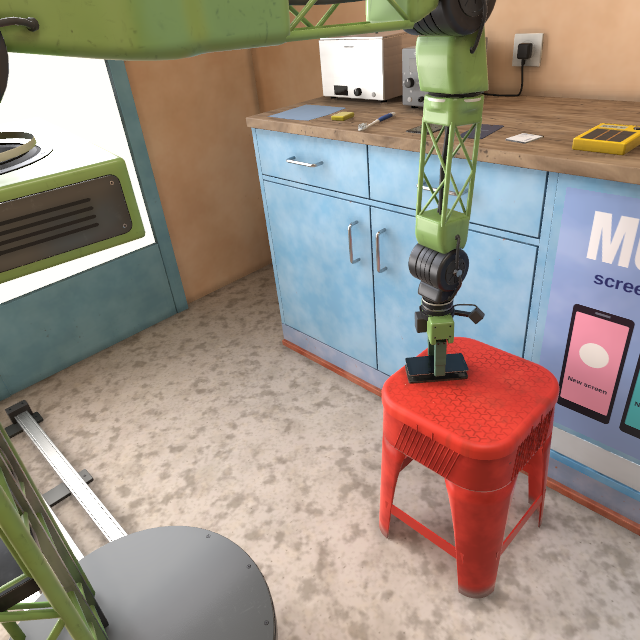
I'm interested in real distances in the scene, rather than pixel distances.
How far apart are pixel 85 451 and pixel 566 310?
149.2cm

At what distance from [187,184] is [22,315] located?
0.847 metres

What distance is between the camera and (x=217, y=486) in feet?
5.097

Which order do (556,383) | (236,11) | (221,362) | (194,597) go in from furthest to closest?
(221,362), (556,383), (194,597), (236,11)

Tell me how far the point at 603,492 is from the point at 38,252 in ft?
4.528

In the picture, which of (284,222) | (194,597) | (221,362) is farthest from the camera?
(221,362)

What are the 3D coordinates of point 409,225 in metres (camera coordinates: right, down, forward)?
(0.237, -0.250, 1.405)

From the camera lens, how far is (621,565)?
4.066ft

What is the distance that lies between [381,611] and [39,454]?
1206 mm

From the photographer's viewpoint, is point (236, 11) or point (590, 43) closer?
point (236, 11)

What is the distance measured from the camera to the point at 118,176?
490mm

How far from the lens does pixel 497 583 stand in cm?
123.1

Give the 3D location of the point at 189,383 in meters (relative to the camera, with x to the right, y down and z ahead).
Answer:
(-0.488, 0.237, 1.985)

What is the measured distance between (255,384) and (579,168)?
1293mm

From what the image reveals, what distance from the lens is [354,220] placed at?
154.6 cm

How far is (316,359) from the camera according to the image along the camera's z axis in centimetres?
200.5

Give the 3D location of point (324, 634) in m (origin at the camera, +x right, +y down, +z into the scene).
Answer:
(0.010, 0.694, 1.170)

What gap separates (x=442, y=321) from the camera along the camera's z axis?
1055 millimetres

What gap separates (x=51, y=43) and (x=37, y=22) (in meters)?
0.019

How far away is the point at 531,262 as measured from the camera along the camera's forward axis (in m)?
1.195

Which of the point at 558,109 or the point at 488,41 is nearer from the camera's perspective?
the point at 558,109

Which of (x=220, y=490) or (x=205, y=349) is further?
(x=205, y=349)

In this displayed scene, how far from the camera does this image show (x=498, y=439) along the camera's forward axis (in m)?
1.000
